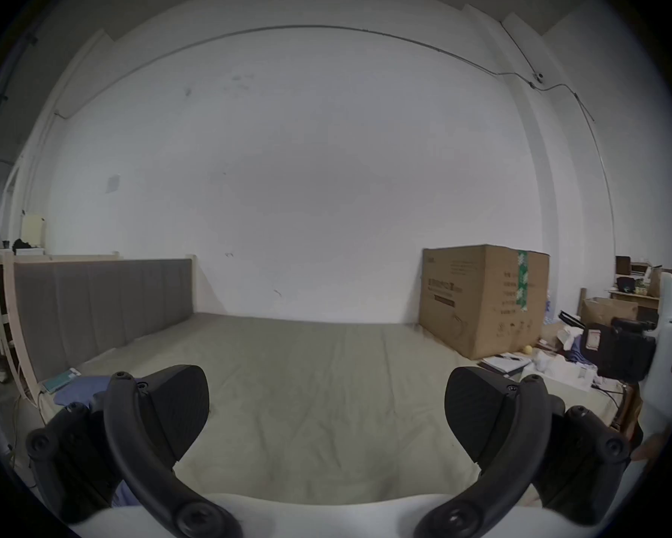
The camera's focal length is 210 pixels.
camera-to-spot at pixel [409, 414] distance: 0.45 m.
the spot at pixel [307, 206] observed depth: 1.27 m.
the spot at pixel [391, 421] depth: 0.43 m.
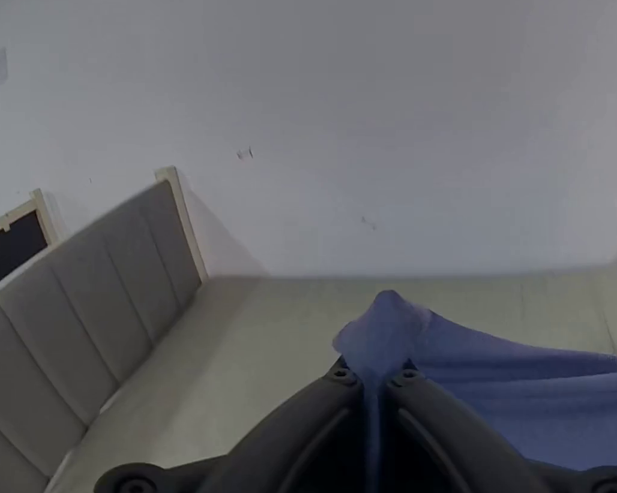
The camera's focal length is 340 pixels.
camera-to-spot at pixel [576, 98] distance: 0.61 m.
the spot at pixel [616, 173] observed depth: 0.66 m.
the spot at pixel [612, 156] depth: 0.64 m.
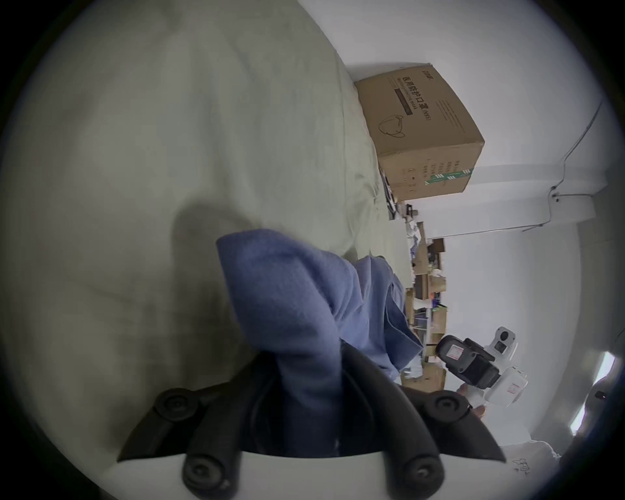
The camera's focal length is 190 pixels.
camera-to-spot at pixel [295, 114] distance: 0.13 m.
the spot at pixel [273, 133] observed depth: 0.11 m.
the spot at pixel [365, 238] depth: 0.29 m.
